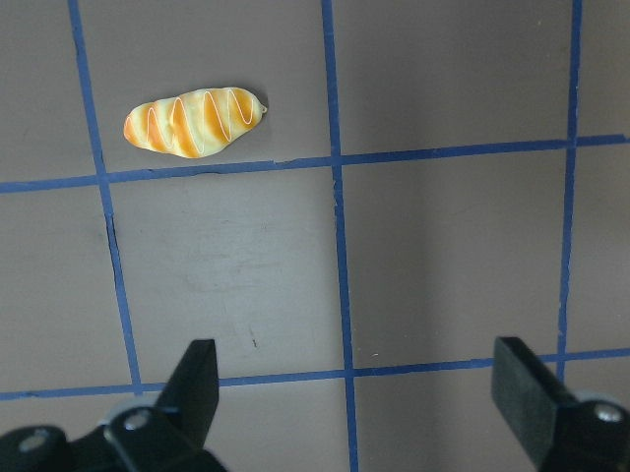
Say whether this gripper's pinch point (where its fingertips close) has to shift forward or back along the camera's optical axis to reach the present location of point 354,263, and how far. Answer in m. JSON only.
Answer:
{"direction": "forward", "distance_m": 0.335}

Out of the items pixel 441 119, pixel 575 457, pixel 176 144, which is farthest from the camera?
pixel 441 119

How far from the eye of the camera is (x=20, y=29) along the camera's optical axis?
1.439 feet

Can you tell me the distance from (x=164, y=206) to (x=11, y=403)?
302mm

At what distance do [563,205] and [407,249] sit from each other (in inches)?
6.66

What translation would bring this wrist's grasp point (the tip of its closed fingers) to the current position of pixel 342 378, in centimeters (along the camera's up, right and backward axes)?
(-12.5, 1.0, -36.5)

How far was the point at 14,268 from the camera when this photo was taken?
491mm

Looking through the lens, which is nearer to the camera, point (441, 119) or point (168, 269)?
point (441, 119)

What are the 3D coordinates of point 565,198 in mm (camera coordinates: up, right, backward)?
(38, 253, -480)

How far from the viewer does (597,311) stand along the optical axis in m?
0.509

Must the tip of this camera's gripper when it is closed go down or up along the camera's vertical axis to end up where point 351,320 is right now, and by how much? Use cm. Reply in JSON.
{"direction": "down", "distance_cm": 5.6}

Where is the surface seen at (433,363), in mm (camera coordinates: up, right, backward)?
(-146, 125, -522)

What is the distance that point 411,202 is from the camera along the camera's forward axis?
0.480 m

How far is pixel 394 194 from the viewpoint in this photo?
1.568 ft

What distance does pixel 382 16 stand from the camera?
1.443 feet

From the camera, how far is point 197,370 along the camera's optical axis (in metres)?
0.120

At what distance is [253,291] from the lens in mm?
500

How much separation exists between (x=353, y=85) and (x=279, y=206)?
0.143 meters

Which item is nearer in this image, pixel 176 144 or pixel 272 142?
pixel 176 144

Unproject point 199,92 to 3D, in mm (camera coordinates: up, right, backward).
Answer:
(132, -115, -427)

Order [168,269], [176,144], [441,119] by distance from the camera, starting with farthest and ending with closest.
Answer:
[168,269]
[441,119]
[176,144]

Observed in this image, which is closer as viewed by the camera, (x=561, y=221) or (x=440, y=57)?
(x=440, y=57)

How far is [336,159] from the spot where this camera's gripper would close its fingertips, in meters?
0.331

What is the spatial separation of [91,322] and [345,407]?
0.986 ft

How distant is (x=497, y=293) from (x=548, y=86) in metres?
0.220

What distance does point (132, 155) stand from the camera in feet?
1.530

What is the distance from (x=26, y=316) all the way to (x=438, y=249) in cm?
45.5
